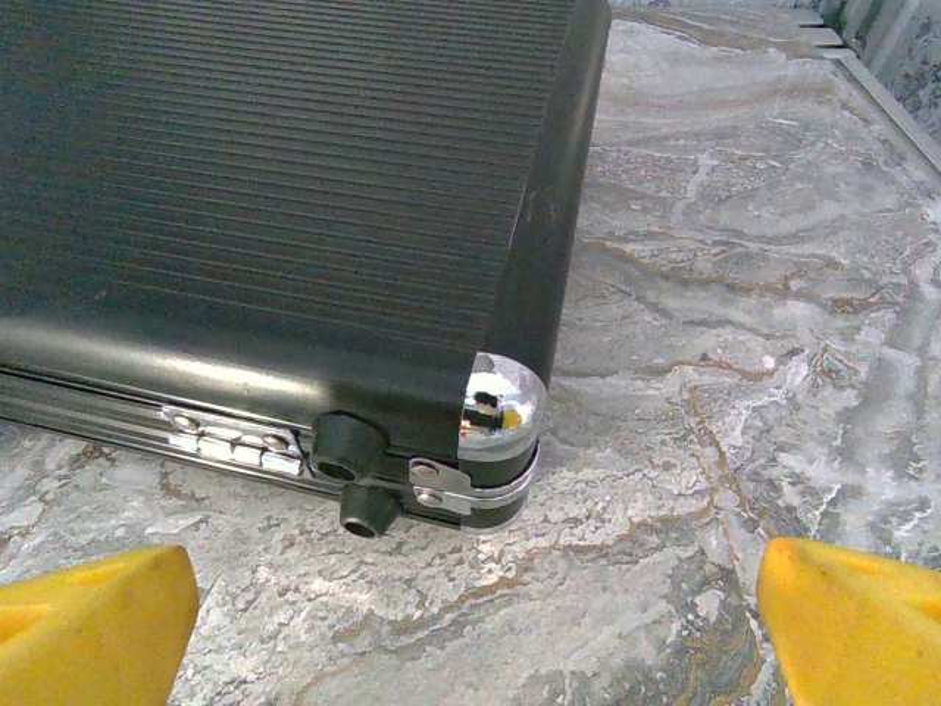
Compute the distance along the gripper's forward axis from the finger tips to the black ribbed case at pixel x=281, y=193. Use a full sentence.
The black ribbed case at pixel x=281, y=193 lies ahead of the gripper tips, along the gripper axis, by 7.0 centimeters.

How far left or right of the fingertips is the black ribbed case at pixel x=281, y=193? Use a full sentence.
To line the gripper up with the black ribbed case at pixel x=281, y=193, it needs to move 4.6 centimeters to the left.

